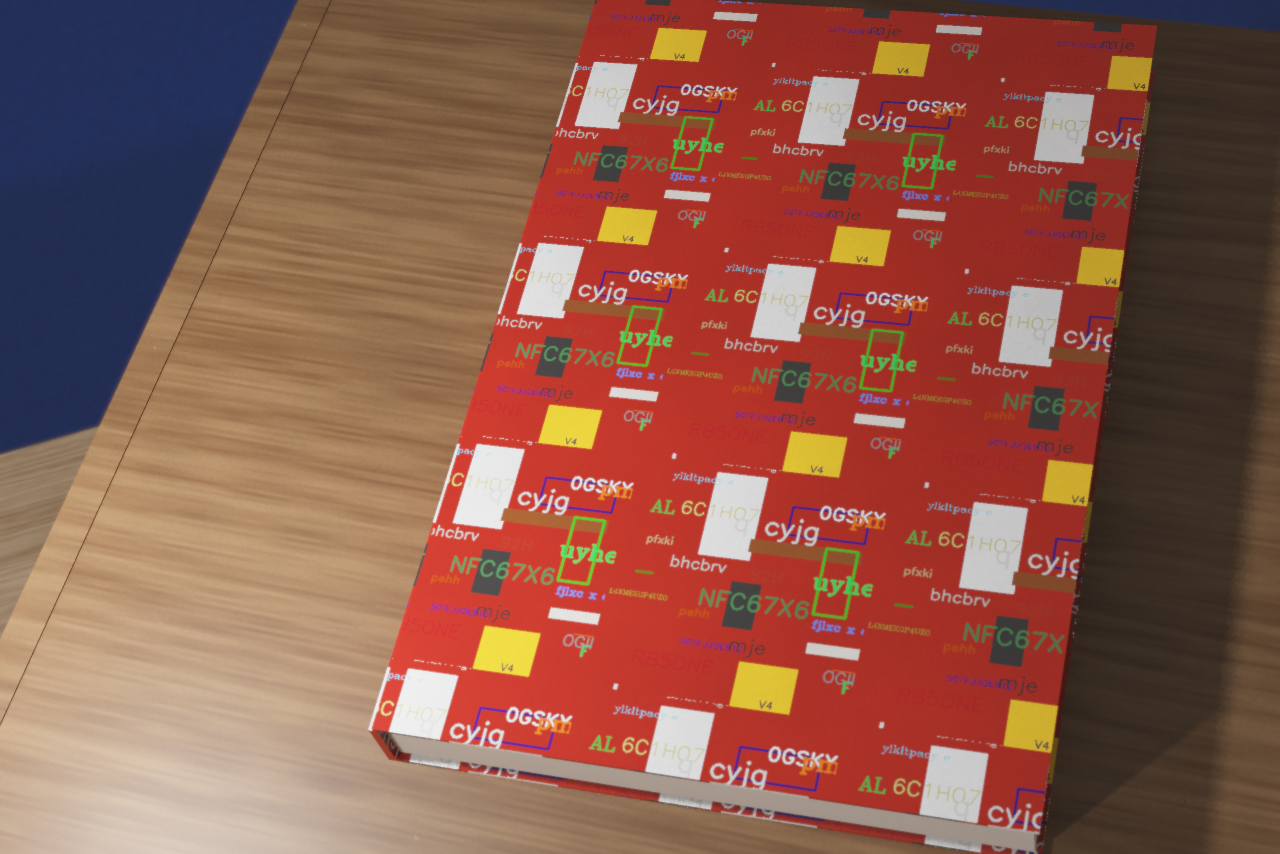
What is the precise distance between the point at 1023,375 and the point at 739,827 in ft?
0.41

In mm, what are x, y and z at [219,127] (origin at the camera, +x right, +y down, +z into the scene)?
(-467, -333, 2396)

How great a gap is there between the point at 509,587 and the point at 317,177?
15.8cm

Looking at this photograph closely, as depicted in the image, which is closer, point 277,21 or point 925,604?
point 925,604

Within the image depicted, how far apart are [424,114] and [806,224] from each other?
5.00 inches

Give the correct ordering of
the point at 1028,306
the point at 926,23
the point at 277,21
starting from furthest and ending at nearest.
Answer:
the point at 277,21, the point at 926,23, the point at 1028,306

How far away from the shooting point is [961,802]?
45.5 centimetres

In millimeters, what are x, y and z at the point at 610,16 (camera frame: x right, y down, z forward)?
(-8, -112, 588)

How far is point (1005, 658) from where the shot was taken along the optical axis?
18.50 inches

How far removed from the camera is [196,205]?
2342 mm

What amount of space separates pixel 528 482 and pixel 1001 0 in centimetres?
188.8

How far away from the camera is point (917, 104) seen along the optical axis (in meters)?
0.55

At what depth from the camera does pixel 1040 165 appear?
53.7 cm

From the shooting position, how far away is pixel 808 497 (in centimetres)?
49.9

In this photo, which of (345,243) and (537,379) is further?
(345,243)

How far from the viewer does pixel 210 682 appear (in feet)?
1.71

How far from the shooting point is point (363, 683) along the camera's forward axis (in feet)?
1.69
